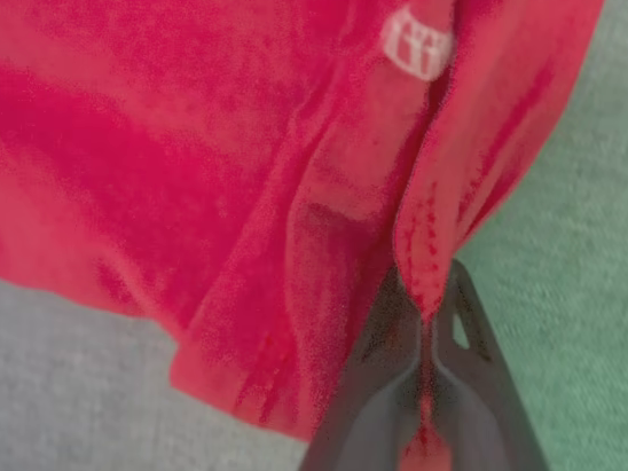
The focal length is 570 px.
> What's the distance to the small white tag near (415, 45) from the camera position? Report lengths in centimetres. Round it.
8 centimetres
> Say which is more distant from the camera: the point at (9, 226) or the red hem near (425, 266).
The point at (9, 226)
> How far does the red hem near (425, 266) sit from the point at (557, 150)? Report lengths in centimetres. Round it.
3 centimetres
